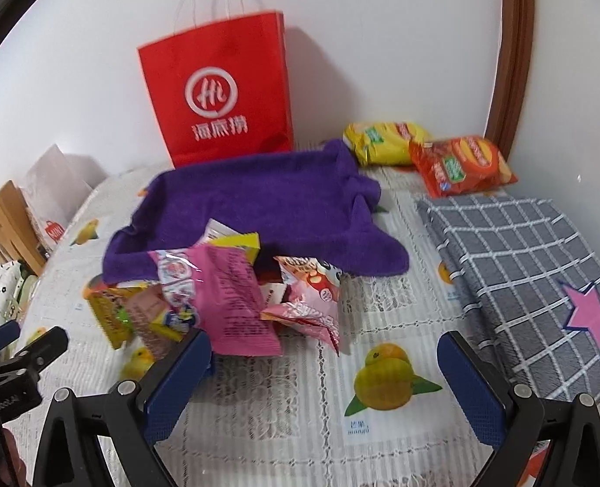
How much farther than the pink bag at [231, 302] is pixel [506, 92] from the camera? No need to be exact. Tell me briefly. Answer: Depth difference is 19 centimetres.
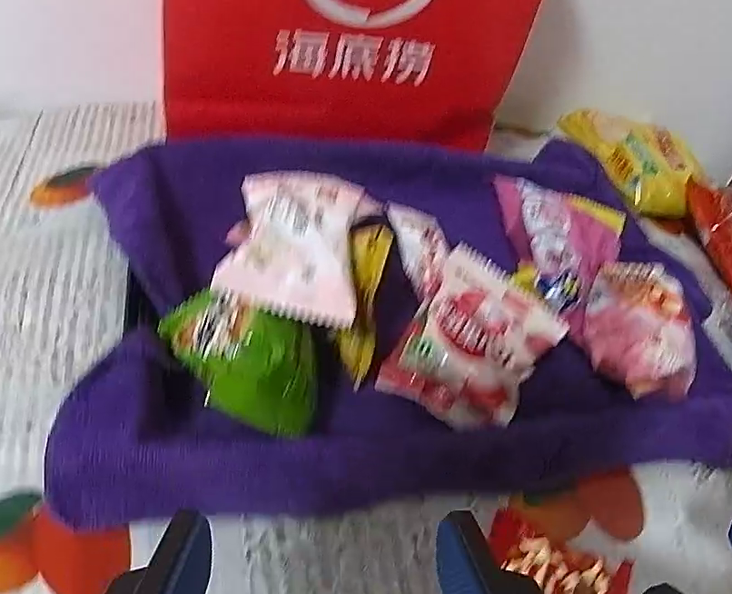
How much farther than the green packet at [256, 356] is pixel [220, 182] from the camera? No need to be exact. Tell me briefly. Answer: Depth difference is 13 centimetres.
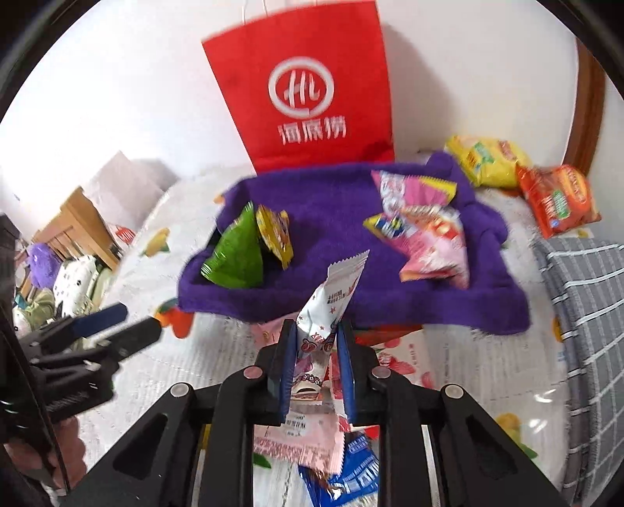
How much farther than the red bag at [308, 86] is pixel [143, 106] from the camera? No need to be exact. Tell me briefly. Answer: Depth difference is 11 centimetres.
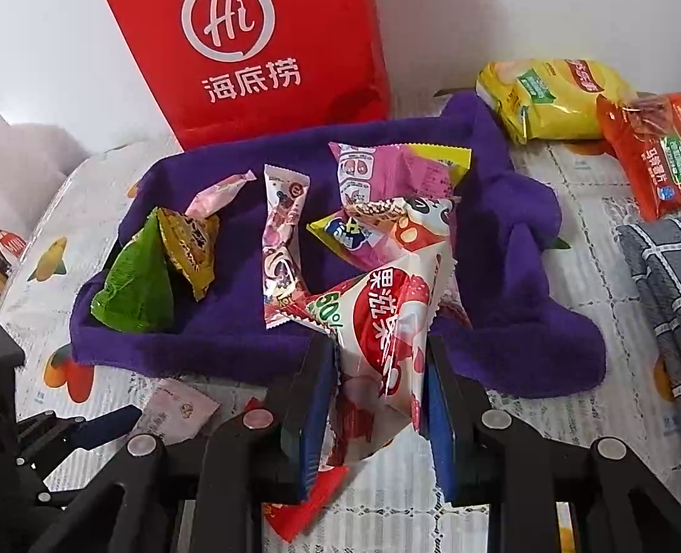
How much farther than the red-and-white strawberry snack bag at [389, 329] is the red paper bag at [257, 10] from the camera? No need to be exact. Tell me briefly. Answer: Depth difference is 14 centimetres.
